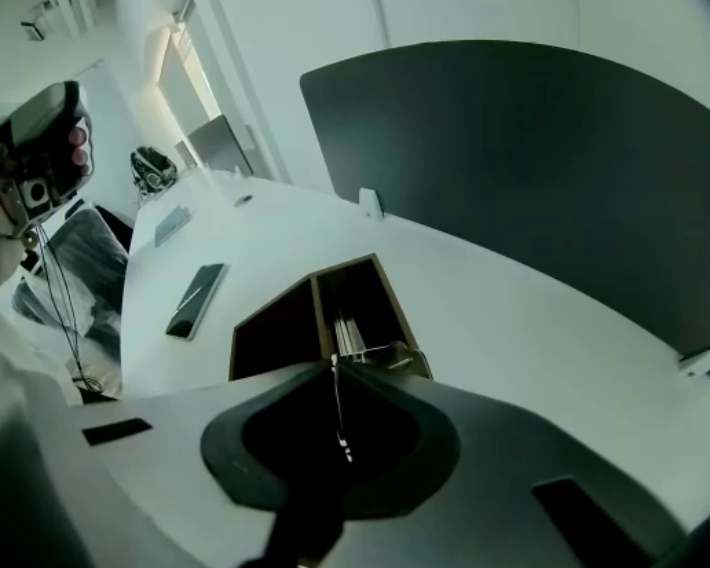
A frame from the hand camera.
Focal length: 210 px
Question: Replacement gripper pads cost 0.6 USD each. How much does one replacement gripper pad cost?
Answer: One replacement gripper pad costs 0.6 USD.

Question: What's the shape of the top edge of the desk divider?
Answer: It's a long, gently curved edge with a rounded corner on the left.

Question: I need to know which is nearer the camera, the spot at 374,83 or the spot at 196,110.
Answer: the spot at 374,83

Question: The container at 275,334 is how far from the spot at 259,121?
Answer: 65.7 cm

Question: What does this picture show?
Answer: A wrist or gripper camera view of a white desk with an open-topped organizer box, a dark phone and a dark divider panel, with a hand holding a device at the left.

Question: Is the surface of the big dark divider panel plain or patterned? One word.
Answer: Plain

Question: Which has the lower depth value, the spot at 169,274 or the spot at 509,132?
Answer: the spot at 509,132

